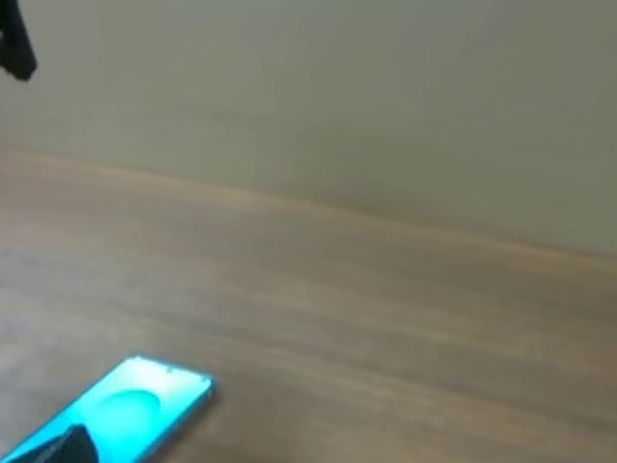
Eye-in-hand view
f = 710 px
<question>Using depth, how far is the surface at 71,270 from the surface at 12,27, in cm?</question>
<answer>26.8 cm</answer>
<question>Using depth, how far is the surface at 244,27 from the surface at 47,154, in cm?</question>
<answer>31.4 cm</answer>
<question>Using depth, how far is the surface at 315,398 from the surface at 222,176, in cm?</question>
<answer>37.3 cm</answer>
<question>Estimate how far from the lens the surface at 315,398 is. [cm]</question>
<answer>46.6 cm</answer>
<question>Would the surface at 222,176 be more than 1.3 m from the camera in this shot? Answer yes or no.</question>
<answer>no</answer>
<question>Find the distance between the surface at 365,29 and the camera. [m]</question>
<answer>0.644 m</answer>
